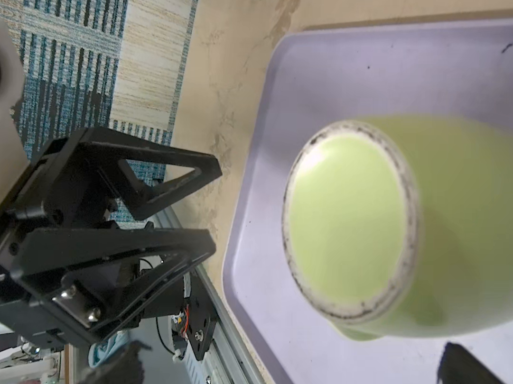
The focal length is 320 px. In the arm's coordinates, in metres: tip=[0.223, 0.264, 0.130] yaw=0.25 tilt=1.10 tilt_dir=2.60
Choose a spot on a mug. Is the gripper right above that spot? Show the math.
Mug: at (457, 226)
Where the gripper would land: (469, 319)
Offset right in the image ≈ 0.042 m (measured in the arm's xy plane; from this camera angle, the point appears left of the landing spot)
Offset up in the image ≈ 0.036 m
Image right, in the arm's axes = (cos(yaw), sin(yaw)) = (cos(0.25), sin(0.25)) = (0.969, 0.247)
Image up, in the arm's axes = (-sin(yaw), cos(yaw)) = (-0.247, 0.969)
Move = offset right * image right + offset up * image up = 0.042 * (0.969, 0.247) + 0.036 * (-0.247, 0.969) = (0.032, 0.045) m
New position = tip + move = (0.223, 0.264) + (0.032, 0.045) = (0.255, 0.309) m
Distance to move = sqrt(0.032^2 + 0.045^2) = 0.055 m
Lined up (within 0.02 m)? 0.055 >= 0.02, so no
